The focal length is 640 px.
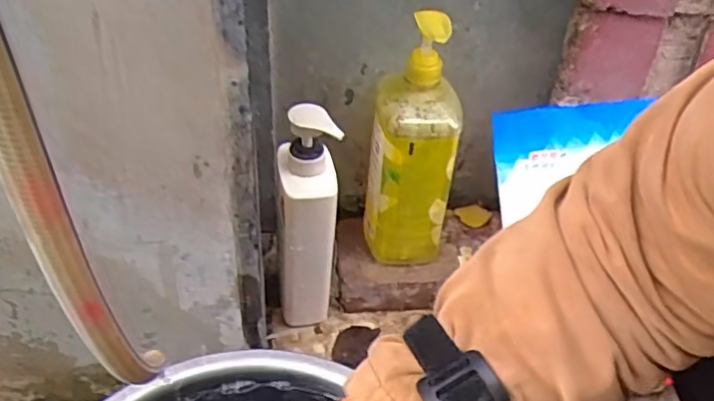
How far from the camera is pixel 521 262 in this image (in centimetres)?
31.0

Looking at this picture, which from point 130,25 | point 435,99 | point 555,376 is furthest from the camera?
point 435,99

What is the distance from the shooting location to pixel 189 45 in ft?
1.34

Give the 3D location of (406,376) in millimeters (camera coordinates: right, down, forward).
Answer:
(23, 83, 301)

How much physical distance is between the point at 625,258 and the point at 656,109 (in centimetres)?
7.1

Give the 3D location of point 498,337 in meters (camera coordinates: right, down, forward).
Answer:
(0.066, 0.064, 0.298)

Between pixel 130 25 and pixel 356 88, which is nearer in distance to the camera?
pixel 130 25

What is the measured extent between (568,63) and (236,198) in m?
0.37

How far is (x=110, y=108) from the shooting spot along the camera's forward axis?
0.43 metres

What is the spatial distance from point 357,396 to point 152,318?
1.077 feet

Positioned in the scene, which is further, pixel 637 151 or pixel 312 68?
pixel 312 68

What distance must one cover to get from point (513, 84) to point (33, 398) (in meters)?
0.61

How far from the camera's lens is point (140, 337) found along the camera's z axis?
1.941 feet

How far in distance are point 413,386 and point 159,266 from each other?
12.14 inches

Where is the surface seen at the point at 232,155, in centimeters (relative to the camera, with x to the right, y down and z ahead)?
(-9.2, -3.3, 46.9)

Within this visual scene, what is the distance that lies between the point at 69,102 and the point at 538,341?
0.33 meters

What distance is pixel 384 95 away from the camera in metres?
0.62

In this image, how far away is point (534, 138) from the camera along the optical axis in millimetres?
663

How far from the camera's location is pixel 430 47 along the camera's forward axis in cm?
60.5

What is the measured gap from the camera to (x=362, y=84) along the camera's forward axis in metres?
0.70

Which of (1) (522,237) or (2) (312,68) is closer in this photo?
(1) (522,237)

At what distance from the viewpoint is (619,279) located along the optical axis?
0.29 metres

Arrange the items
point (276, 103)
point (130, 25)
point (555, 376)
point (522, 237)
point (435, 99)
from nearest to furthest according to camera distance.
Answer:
point (555, 376) < point (522, 237) < point (130, 25) < point (435, 99) < point (276, 103)
